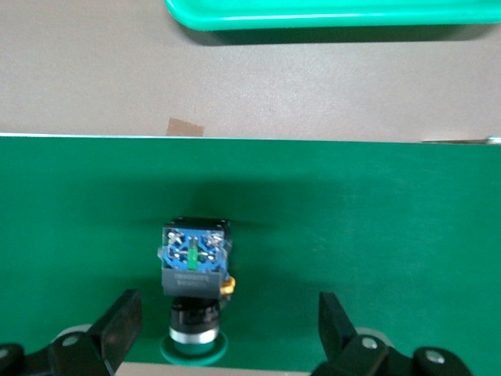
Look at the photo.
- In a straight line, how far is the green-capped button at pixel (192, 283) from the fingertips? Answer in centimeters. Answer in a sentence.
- The gap from the gripper tips to the green-capped button at pixel (192, 283) is around 2.5 centimeters.
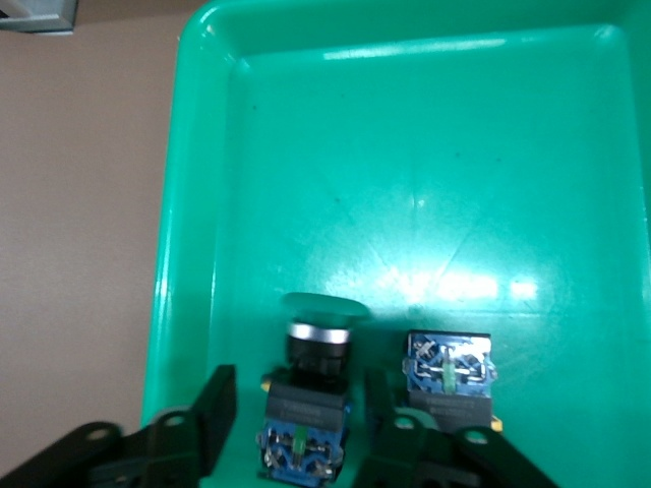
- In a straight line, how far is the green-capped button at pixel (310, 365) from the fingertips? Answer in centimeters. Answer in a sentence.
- The gap from the gripper tips to the green-capped button at pixel (310, 365) is around 1.0 centimeters.
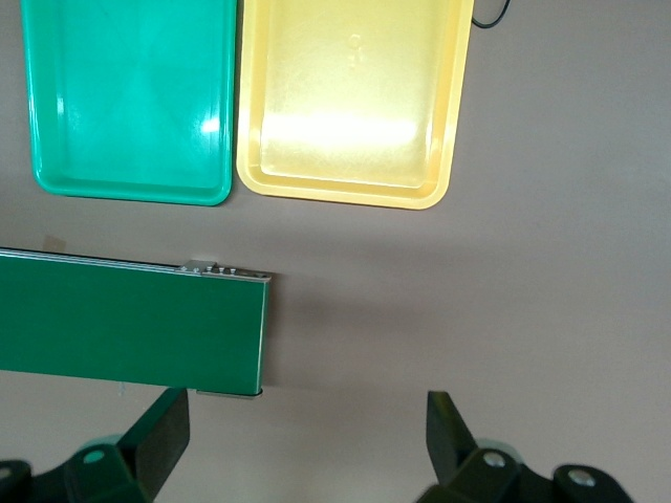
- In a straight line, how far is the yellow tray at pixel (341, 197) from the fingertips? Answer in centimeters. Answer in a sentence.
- The gap from the gripper tips to the yellow tray at pixel (341, 197) is around 37.6 centimeters.
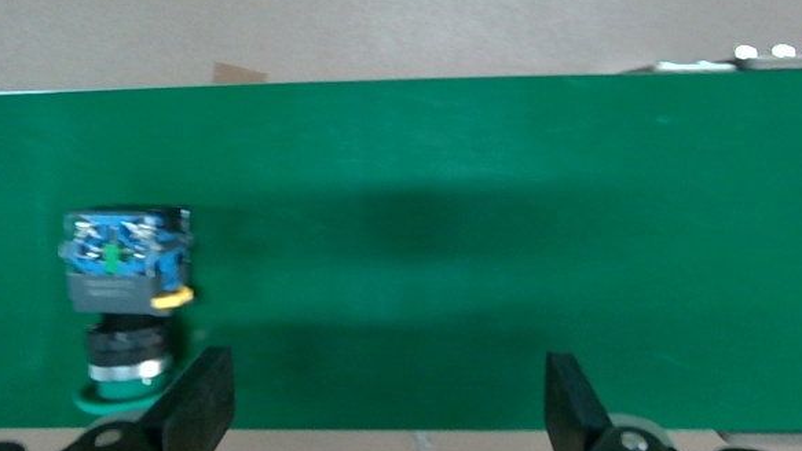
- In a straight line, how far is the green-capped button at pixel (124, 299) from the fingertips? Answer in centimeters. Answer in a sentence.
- The gap from the gripper tips to the green-capped button at pixel (124, 299) is around 11.6 centimeters.
